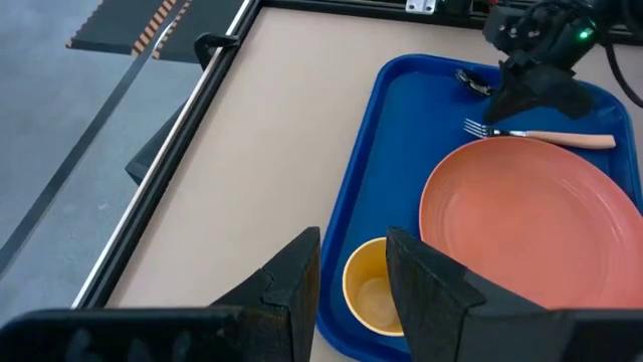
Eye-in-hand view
Q1. To center the cup located at (377, 292) on the gripper's axis, what sideways and vertical motion is required?
A1. Right by 0.049 m; down by 0.186 m

Q2. what sideways move puts the gripper in line with the fork located at (544, 135)?
A2. Right by 0.287 m

Q3. Tell me how much farther the gripper must advance to line up with the fork located at (544, 135).
A3. 0.340 m

Q4. What advance is still needed to bring the fingertips level with the cup located at (377, 292)?
A4. 0.209 m

